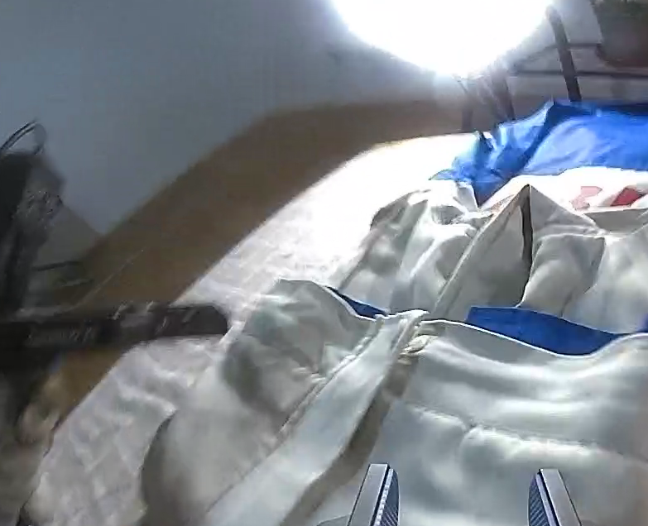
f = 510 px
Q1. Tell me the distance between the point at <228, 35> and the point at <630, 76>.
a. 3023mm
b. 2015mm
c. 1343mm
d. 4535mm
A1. b

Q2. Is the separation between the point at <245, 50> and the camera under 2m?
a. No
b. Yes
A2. a

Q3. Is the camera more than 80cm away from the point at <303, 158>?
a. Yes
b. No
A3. a

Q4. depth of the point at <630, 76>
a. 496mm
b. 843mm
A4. b

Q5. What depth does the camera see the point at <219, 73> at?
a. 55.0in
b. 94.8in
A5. b

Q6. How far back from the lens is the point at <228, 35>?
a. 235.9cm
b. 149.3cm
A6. a

